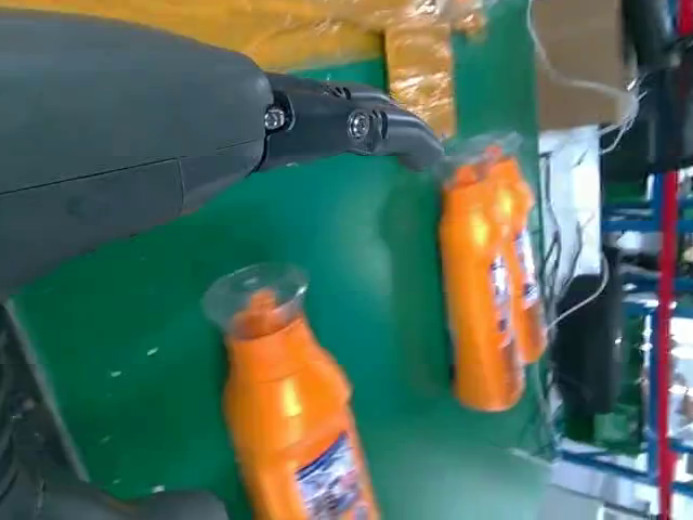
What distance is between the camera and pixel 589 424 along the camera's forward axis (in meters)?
2.107

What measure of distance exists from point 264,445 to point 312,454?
3.2 cm

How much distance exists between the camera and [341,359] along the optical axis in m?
0.398

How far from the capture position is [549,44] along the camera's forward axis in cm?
69.6

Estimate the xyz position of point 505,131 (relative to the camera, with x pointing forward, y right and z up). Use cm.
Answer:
(63.9, 21.3, 17.4)

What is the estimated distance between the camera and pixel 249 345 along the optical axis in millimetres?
266

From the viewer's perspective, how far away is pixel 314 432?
11.17 inches

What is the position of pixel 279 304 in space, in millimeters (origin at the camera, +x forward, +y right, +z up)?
(271, -39, -26)

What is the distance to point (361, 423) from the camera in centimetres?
42.5

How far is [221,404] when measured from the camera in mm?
299

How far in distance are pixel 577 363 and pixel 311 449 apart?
73.5 cm

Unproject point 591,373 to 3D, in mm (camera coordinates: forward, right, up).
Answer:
(864, 445, -206)

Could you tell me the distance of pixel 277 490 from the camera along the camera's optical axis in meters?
0.282

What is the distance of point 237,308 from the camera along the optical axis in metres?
0.266

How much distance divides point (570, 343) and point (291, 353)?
741mm

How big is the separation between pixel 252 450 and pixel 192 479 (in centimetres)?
4.7
